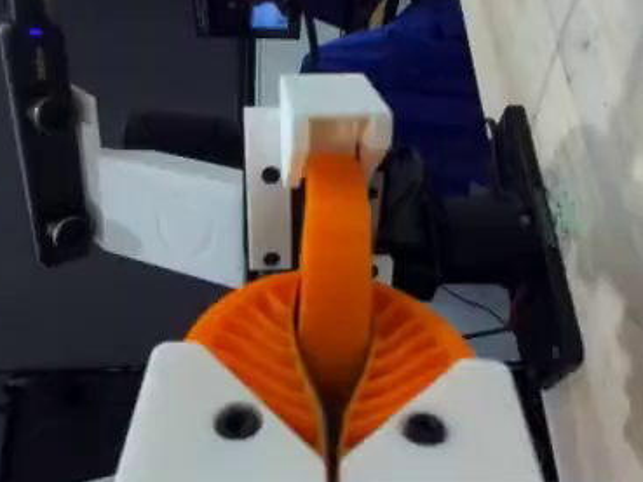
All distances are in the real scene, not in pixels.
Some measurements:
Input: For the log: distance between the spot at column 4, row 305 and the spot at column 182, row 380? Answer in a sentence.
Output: Measured point to point, the spot at column 4, row 305 and the spot at column 182, row 380 are 213 centimeters apart.
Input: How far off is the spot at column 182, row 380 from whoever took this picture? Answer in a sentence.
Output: The camera sees the spot at column 182, row 380 at a depth of 15 centimeters.
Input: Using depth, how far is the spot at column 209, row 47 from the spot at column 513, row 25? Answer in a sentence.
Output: From the spot at column 209, row 47 to the spot at column 513, row 25 it is 248 centimeters.
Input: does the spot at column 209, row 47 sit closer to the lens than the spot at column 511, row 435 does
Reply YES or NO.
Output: NO
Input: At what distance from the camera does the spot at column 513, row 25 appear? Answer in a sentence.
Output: Seen from the camera, the spot at column 513, row 25 lies at a depth of 49 centimeters.
